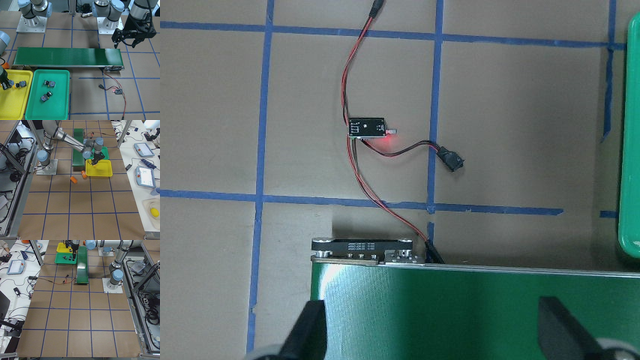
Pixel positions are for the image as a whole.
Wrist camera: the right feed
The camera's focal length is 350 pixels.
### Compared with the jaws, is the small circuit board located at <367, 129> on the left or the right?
Left.

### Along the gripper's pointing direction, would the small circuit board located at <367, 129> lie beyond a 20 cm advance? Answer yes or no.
Yes.

